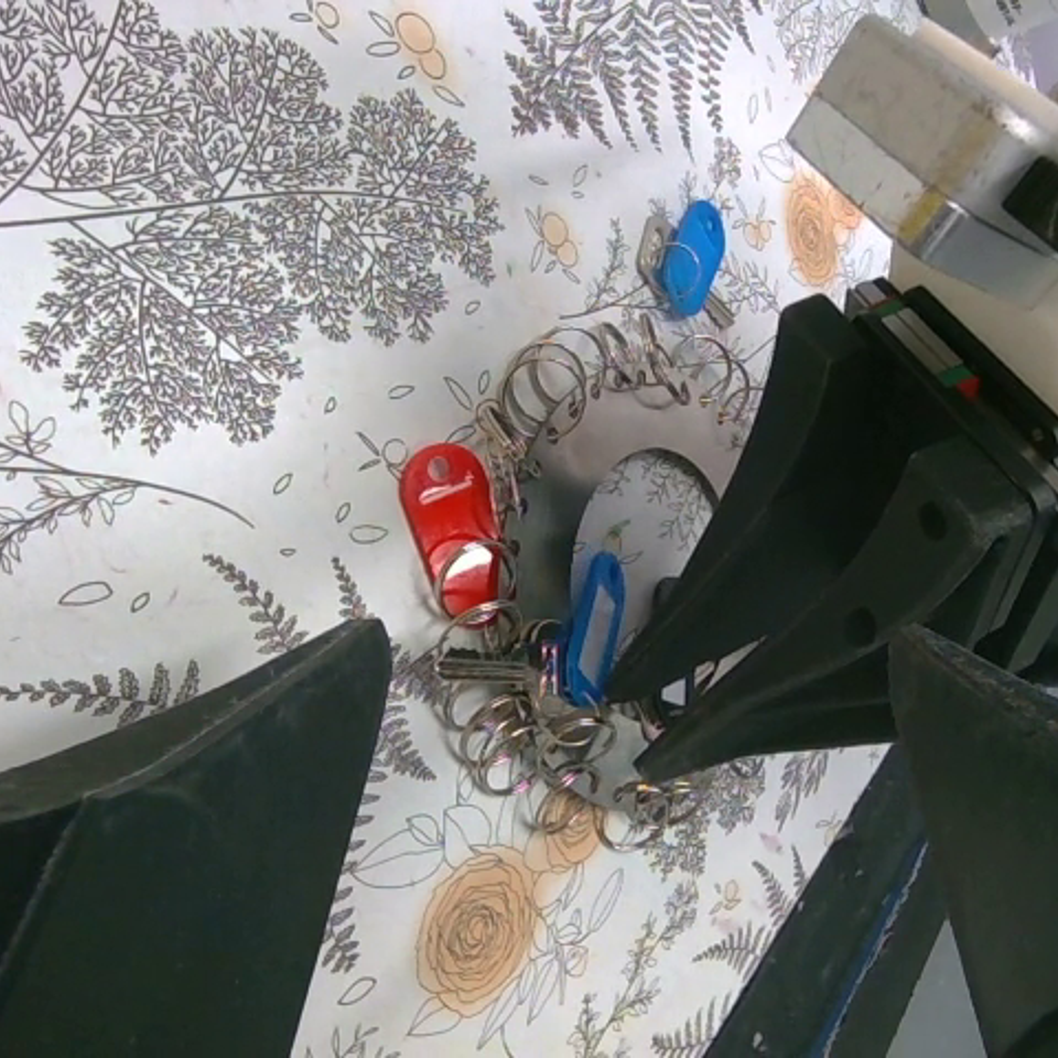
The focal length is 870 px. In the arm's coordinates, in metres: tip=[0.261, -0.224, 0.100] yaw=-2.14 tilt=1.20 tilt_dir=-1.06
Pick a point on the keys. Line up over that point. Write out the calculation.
Keys: pixel (457, 527)
Spot straight below the gripper: (366, 632)
Error right in the image: about 0.022 m
Error up in the image: about 0.026 m
Image right, in the arm's axes = (cos(yaw), sin(yaw)) = (cos(-2.14), sin(-2.14)) = (-0.539, -0.842)
Image up, in the arm's axes = (-sin(yaw), cos(yaw)) = (0.842, -0.539)
Move = error right * image right + error up * image up = 0.022 * (-0.539, -0.842) + 0.026 * (0.842, -0.539) = (0.010, -0.033) m
Target = tip + move = (0.261, -0.224) + (0.010, -0.033) = (0.271, -0.257) m
Length of the move = sqrt(0.010^2 + (-0.033)^2) = 0.034 m
Already lined up (within 0.02 m)? 0.034 >= 0.02, so no
